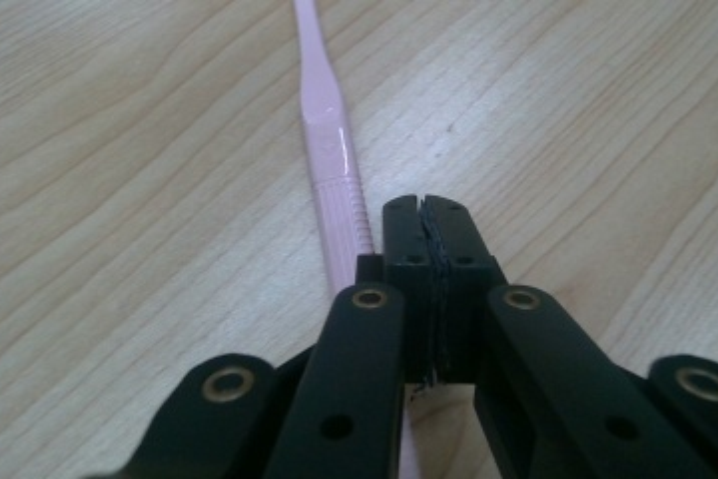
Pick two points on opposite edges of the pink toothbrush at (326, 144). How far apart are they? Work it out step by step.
Real span ≈ 1.2 cm
Opposite edges: (308, 148), (351, 140)
Span in the image = √((351 - 308)² + (148 - 140)²) = 44 px
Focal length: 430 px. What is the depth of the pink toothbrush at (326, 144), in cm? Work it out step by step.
Distance = focal length · real span / span in the image = 430 · 1.2 / 44 = 11.7 cm
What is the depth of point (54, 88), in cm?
12.2
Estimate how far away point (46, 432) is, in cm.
9.9
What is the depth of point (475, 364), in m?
0.081
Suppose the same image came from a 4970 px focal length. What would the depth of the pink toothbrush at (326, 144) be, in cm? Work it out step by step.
Distance = focal length · real span / span in the image = 4970 · 1.2 / 44 = 135.5 cm
